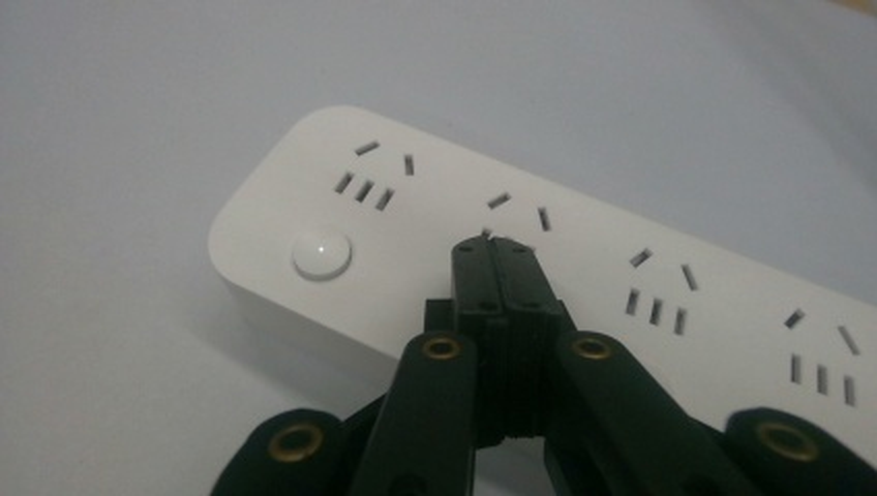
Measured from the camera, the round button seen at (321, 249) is 11.6 cm away.
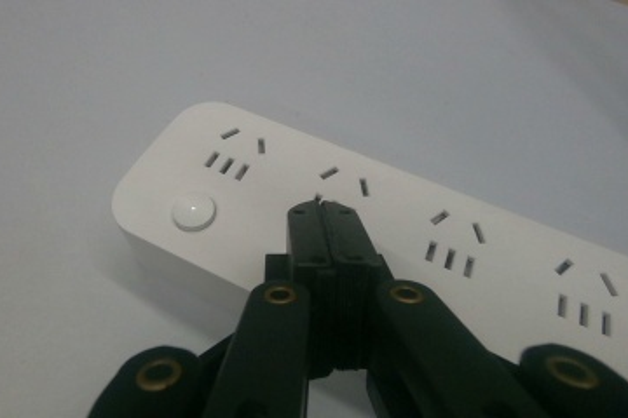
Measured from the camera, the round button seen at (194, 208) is 13.1 cm away.
